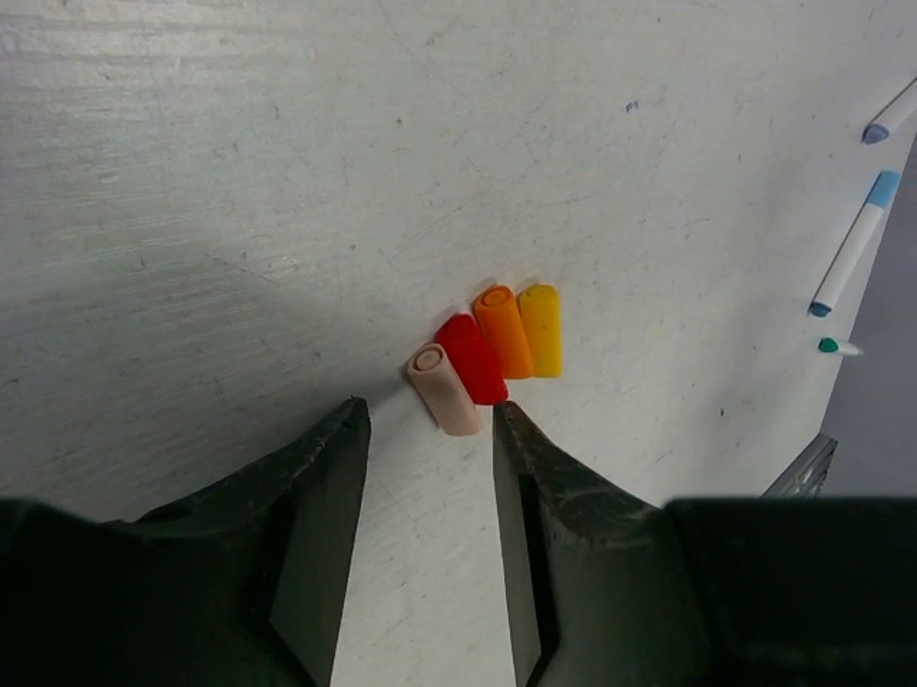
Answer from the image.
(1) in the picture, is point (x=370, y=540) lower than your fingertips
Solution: yes
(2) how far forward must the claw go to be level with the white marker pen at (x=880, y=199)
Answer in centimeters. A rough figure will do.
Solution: approx. 27 centimeters
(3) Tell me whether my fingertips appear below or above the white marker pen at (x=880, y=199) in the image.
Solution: below
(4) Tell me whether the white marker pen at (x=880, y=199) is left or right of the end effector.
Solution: right
